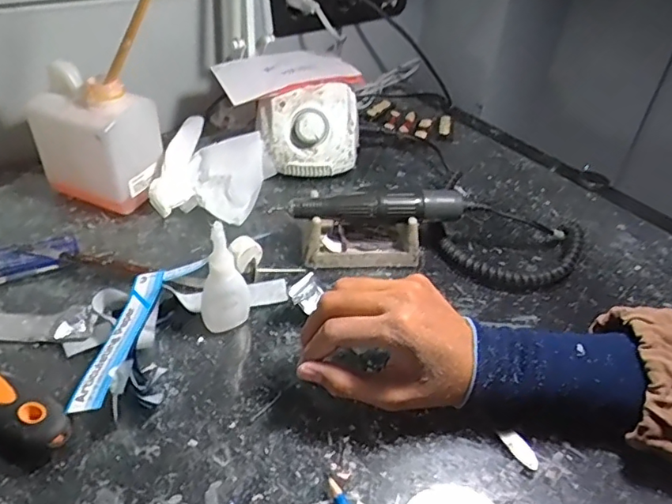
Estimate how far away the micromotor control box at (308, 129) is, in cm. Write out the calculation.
Edge pixels: (256, 128), (359, 128)
Real size ≈ 11.0 cm
Apparent size = 359 - 256 = 103 px
Focal length ≈ 540 px
Depth = focal length * real size / apparent size = 540 * 11.0 / 103 = 57.7 cm
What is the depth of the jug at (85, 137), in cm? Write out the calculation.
Edge pixels: (25, 109), (157, 164)
Real size ≈ 13.1 cm
Apparent size = sqrt((157 - 25)^2 + (164 - 109)^2) = 143 px
Depth = focal length * real size / apparent size = 540 * 13.1 / 143 = 49.5 cm
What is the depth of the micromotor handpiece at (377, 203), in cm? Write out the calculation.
Edge pixels: (288, 207), (466, 204)
Real size ≈ 15.1 cm
Apparent size = sqrt((466 - 288)^2 + (207 - 204)^2) = 178 px
Depth = focal length * real size / apparent size = 540 * 15.1 / 178 = 45.8 cm
